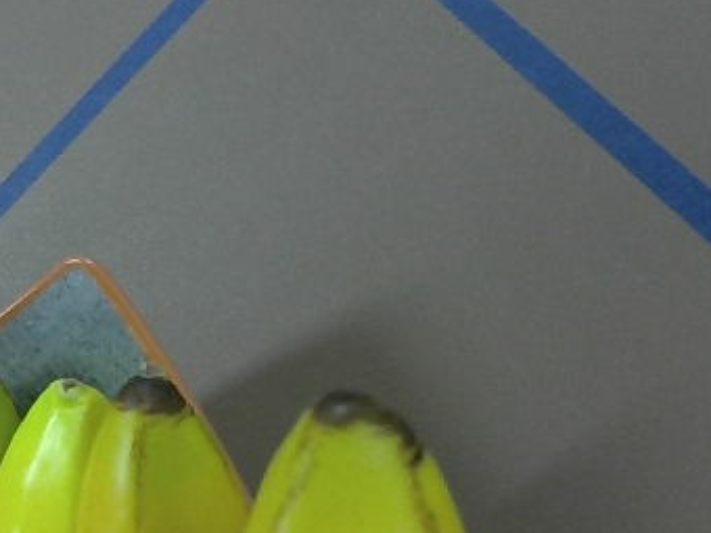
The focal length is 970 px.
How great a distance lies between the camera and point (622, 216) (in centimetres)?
25.8

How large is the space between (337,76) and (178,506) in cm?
14.4

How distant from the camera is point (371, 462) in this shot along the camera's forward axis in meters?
0.147

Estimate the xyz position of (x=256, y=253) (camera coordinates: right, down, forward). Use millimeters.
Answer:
(-30, -4, 294)

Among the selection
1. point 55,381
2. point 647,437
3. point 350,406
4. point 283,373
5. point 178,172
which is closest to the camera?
point 350,406

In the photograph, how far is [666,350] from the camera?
0.249 metres

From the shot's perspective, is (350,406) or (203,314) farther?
(203,314)

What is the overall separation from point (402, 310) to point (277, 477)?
0.417 feet

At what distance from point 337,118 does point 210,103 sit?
46 mm

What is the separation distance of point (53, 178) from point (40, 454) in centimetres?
13.9

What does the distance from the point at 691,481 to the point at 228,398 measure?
0.126 m

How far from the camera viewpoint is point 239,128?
0.303m

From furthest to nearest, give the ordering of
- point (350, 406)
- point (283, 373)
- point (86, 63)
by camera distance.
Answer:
point (86, 63)
point (283, 373)
point (350, 406)

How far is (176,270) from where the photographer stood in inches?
11.94

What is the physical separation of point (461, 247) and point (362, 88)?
0.058 metres

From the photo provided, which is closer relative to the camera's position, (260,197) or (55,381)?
(55,381)

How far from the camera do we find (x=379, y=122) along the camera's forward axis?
286 millimetres

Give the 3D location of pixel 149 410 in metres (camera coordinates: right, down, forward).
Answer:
(-0.044, 0.031, 0.205)

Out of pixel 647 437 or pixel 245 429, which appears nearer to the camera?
pixel 647 437

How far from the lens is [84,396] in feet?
0.727

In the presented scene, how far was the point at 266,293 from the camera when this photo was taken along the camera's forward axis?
0.953ft

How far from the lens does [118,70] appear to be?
1.064ft

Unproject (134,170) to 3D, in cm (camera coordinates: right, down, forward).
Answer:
(-7.3, -3.2, 31.5)
